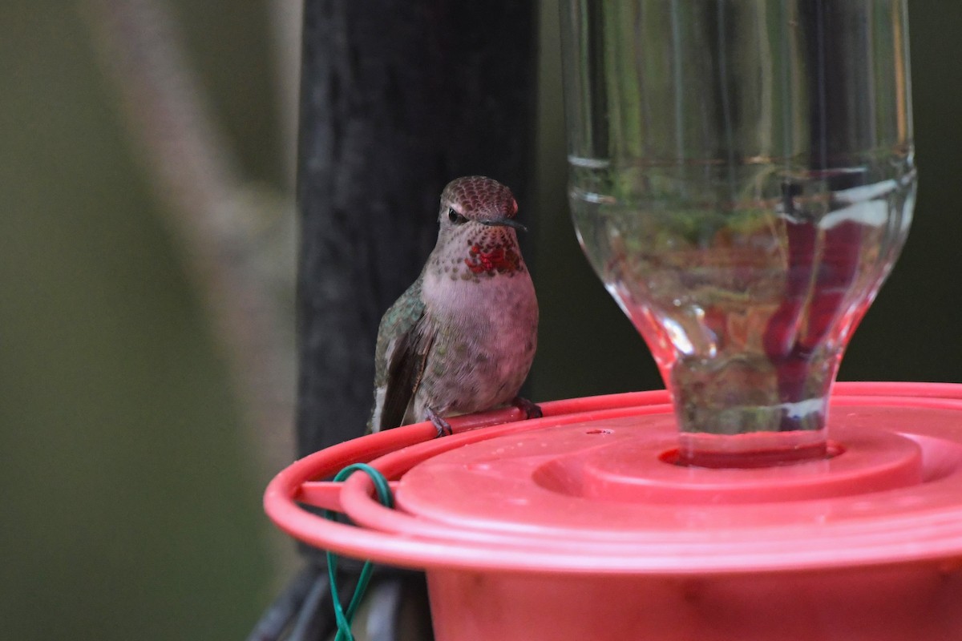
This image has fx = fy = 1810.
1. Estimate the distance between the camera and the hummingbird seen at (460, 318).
16.9 inches
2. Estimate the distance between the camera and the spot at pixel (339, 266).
15.5 inches
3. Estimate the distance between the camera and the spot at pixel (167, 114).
17.5 inches
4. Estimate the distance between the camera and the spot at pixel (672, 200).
11.3 inches
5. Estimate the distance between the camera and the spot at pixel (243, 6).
21.6 inches
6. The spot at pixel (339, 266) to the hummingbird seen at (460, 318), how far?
1.8 inches
